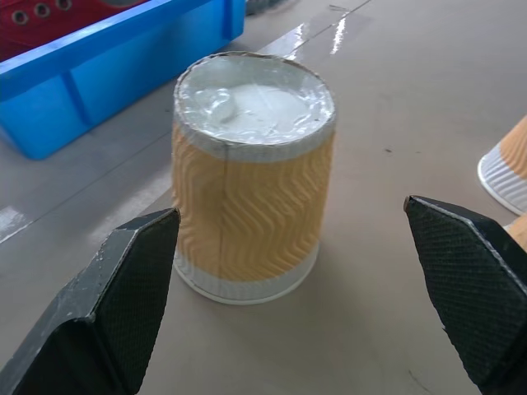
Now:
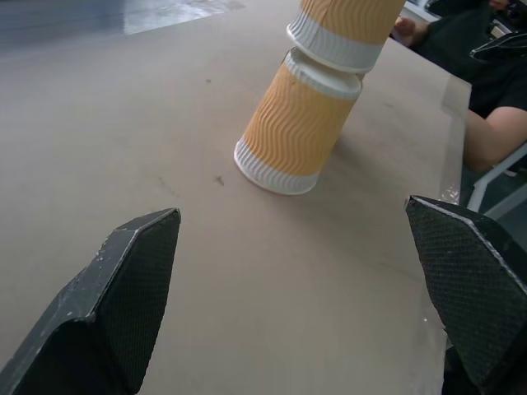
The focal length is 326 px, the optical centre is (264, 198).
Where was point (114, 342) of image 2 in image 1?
on the gripper
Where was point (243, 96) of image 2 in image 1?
[439, 161]
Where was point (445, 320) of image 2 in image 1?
on the gripper
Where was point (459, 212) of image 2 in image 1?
on the gripper
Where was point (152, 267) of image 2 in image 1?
on the gripper
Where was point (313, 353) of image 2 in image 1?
out of view
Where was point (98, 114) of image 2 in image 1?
hidden
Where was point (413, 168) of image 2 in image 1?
out of view
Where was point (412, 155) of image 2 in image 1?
out of view
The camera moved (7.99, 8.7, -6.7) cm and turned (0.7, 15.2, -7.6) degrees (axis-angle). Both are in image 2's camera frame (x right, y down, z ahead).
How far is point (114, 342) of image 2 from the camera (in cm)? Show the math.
Same point in image 1: it moves with the camera, so can't triangulate
Depth by eye ≈ 6.1 cm
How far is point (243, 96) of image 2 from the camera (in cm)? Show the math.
Same point in image 1: (439, 161)
Lens distortion: small
Without the rotation = (439, 161) rotated by (-0.7, -15.2, 7.6) degrees = (342, 184)
Parallax in x = 342 - 243 = 99 px
Pixels from centre = 342 - 264 = 78 px
Depth = (focal length × move right - pixels from centre × move ahead) / parallax = (326 × 7.99 - 78 × (-6.7)) / 99 = (2604.74 - (-522.6)) / 99 = 3127.34 / 99 = 31.6 cm
